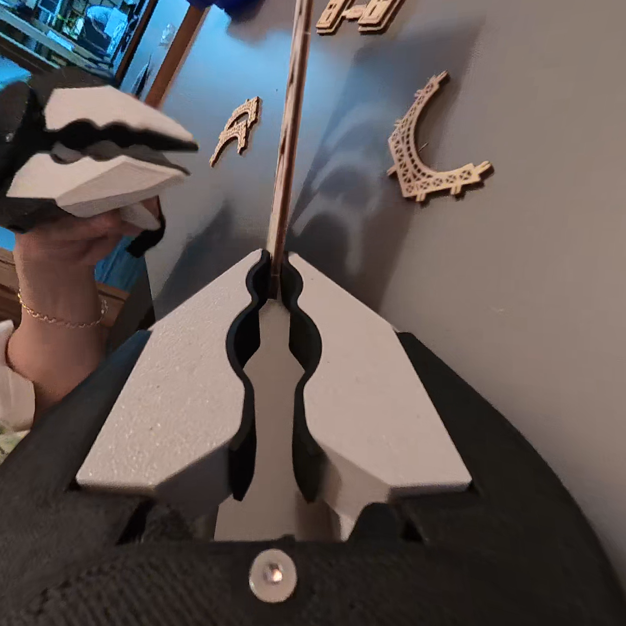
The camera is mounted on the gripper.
### For the point at (24, 419) and the point at (493, 57), whose distance to the camera is larger?
point at (24, 419)

### From the viewpoint of this shot, is the point at (121, 395) under 3.5 cm away? Yes or no?
no

### Need the closer of the point at (222, 479) and the point at (597, 50) to the camera.
point at (222, 479)

